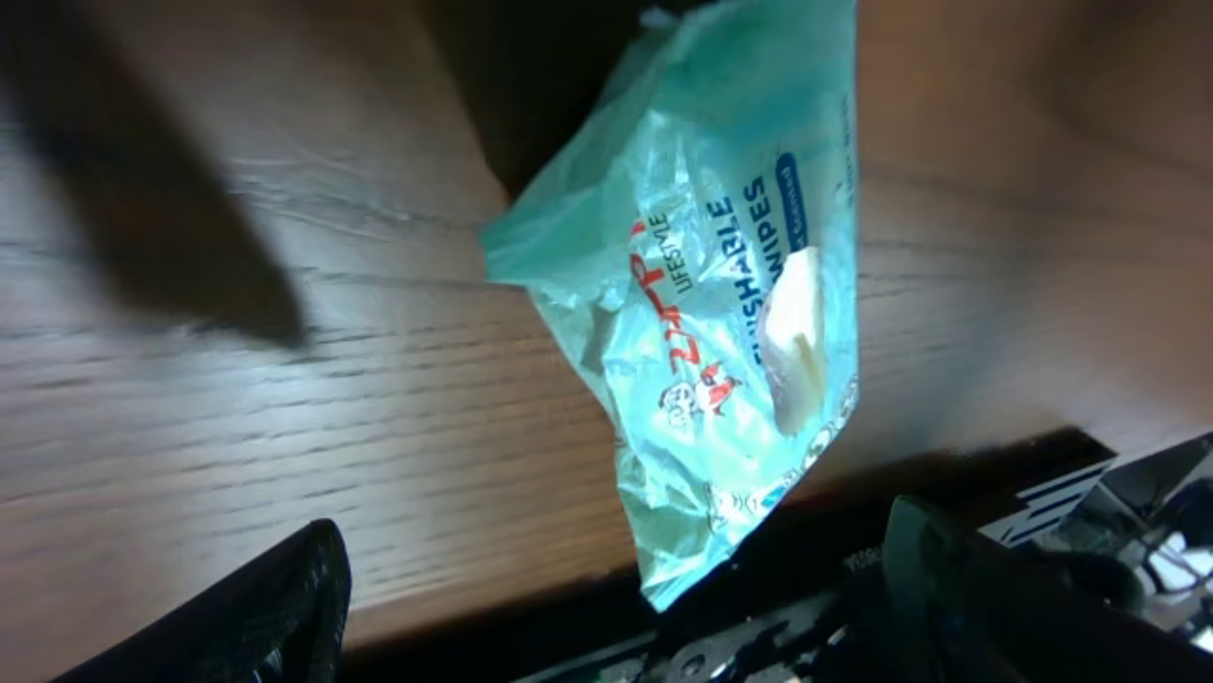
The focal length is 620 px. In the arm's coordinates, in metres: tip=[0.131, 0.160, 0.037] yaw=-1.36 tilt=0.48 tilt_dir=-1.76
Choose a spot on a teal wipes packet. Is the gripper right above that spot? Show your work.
Teal wipes packet: pixel (671, 239)
Going straight down, the gripper lands at: (497, 375)
Gap right in the picture ≈ 0.021 m
Gap up in the picture ≈ 0.041 m
Picture right, in the arm's axes = (cos(yaw), sin(yaw)) = (cos(-1.36), sin(-1.36)) = (0.209, -0.978)
Picture up, in the arm's axes = (-sin(yaw), cos(yaw)) = (0.978, 0.209)
Move = gap right · picture right + gap up · picture up = 0.021 · (0.209, -0.978) + 0.041 · (0.978, 0.209) = (0.044, -0.012) m
Target = tip + move = (0.131, 0.160) + (0.044, -0.012) = (0.175, 0.148) m
Length of the move = √(0.044² + (-0.012)²) = 0.046 m
Lined up (within 0.02 m)? 0.046 ≥ 0.02, so no
